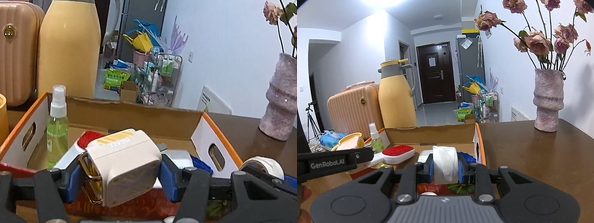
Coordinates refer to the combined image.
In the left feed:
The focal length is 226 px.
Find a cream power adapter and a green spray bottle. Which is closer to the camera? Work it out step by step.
Cream power adapter: at (123, 165), depth ≈ 12.1 cm
Green spray bottle: at (57, 131), depth ≈ 29.9 cm
Comparison: 12.1 < 29.9
Closer: cream power adapter
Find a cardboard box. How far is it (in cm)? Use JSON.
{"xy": [217, 141], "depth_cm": 36.8}
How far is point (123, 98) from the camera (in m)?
2.177
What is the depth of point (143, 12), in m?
2.814
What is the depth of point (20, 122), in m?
0.301
